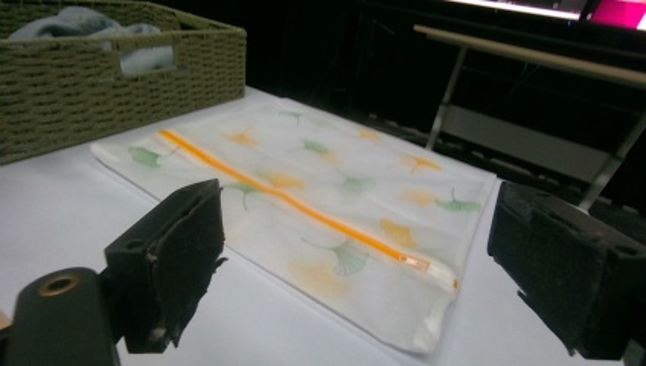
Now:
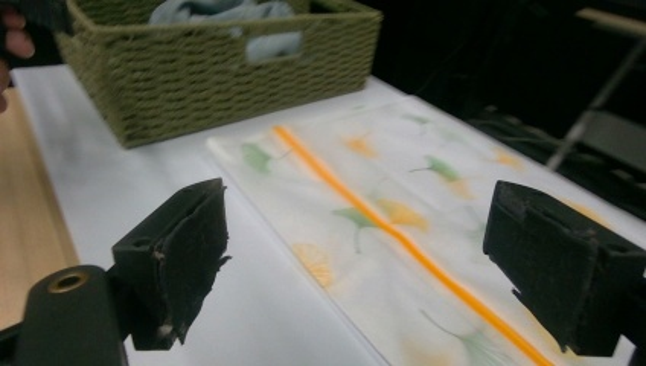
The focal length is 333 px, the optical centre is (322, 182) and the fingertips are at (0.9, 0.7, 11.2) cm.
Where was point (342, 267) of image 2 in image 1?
[233, 220]
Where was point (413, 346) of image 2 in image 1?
[297, 262]
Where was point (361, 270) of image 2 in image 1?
[250, 220]
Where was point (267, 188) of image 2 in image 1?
[158, 178]
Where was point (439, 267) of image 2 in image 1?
[315, 210]
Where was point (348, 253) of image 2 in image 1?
[237, 211]
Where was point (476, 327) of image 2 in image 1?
[343, 241]
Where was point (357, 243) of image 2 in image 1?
[244, 203]
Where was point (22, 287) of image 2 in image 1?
out of view
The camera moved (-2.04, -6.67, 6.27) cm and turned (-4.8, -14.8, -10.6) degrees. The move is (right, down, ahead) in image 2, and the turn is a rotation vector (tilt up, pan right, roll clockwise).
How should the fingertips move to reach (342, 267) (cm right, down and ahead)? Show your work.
Match in image 1: (233, 220)
Lens distortion: small
Corrected for the turn = (233, 220) rotated by (4.8, 14.8, 10.6) degrees = (318, 183)
Parallax in y = 183 − 267 = -84 px
Pixels from centre = 183 − 182 = 1 px
Depth = (focal length × move down − pixels from centre × move ahead) ÷ parallax = (333 × (-6.67) − 1 × 6.27) ÷ (-84) = (-2221.11 − 6.27) ÷ (-84) = -2227.38 ÷ (-84) = 26.5 cm
Right of the camera = (x − centre x) × depth ÷ focal length = (342 − 322) × 26.5 ÷ 333 = 1.6 cm
Down from the camera = (y − centre y) × depth ÷ focal length = (267 − 182) × 26.5 ÷ 333 = 6.8 cm
From the fingertips = (right, down, depth) − fingertips = (1.6, 6.8, 26.5) − (0.9, 0.7, 11.2) = (0.7, 6.1, 15.3) cm
If I closed now, would that point be between the fingertips? no
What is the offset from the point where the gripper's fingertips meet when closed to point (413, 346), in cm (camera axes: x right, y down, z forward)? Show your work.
Match in image 1: (297, 262)
Lens distortion: small
Corrected for the turn = (297, 262) rotated by (4.8, 14.8, 10.6) degrees = (371, 236)
Parallax in y = 236 − 346 = -110 px
Pixels from centre = 236 − 182 = 54 px
Depth = (focal length × move down − pixels from centre × move ahead) ÷ parallax = (333 × (-6.67) − 54 × 6.27) ÷ (-110) = (-2221.11 − 338.58) ÷ (-110) = -2559.69 ÷ (-110) = 23.3 cm
Right of the camera = (x − centre x) × depth ÷ focal length = (413 − 322) × 23.3 ÷ 333 = 6.4 cm
Down from the camera = (y − centre y) × depth ÷ focal length = (346 − 182) × 23.3 ÷ 333 = 11.5 cm
From the fingertips = (right, down, depth) − fingertips = (6.4, 11.5, 23.3) − (0.9, 0.7, 11.2) = (5.5, 10.8, 12.1) cm
If I closed now, would that point be between the fingertips? no
